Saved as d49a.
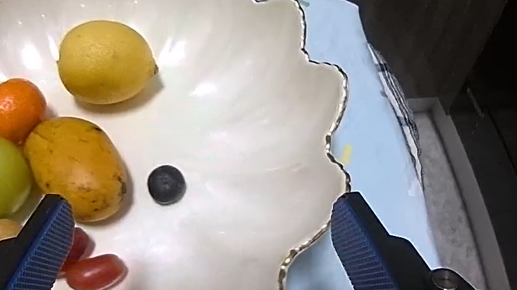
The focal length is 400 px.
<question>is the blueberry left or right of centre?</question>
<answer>Left.</answer>
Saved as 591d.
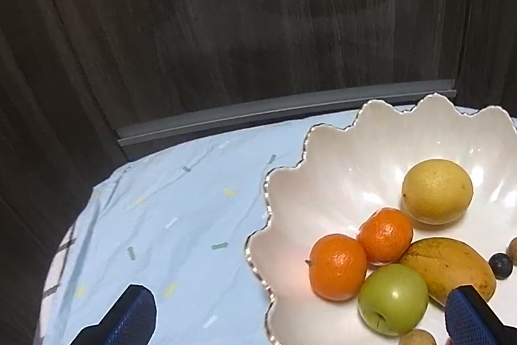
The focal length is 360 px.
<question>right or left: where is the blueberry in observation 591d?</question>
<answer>Right.</answer>
